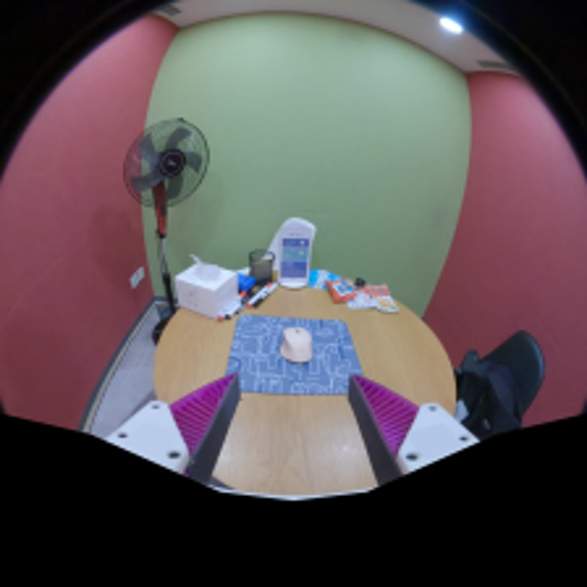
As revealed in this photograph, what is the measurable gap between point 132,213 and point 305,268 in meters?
1.308

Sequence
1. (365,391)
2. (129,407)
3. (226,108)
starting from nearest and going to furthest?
(365,391) → (129,407) → (226,108)

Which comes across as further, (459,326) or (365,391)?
(459,326)

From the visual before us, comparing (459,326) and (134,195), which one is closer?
(134,195)

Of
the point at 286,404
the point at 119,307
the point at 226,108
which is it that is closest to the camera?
the point at 286,404

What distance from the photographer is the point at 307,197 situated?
54.10 inches

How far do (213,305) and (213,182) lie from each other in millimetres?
1068

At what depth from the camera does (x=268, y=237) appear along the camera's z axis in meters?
1.507

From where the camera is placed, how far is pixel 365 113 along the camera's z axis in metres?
1.053

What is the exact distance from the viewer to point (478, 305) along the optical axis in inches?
48.16

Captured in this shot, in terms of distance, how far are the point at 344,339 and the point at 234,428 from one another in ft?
1.167

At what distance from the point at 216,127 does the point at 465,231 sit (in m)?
1.910

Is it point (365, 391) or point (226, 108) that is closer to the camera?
point (365, 391)

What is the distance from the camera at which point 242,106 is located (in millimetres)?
1012

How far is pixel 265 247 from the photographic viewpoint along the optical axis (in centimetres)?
154.9

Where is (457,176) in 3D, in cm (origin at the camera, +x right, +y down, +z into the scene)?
(125.2, -88.8, 123.5)

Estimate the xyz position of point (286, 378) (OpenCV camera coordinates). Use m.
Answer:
(-0.015, 0.179, 0.456)

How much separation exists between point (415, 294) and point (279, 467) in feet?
6.140

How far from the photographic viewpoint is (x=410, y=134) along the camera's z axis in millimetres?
1108

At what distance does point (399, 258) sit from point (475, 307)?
71.8 cm

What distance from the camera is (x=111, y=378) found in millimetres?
1005

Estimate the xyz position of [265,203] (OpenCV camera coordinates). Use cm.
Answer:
(-17.8, -57.2, 138.2)

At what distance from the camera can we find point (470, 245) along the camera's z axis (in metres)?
1.309
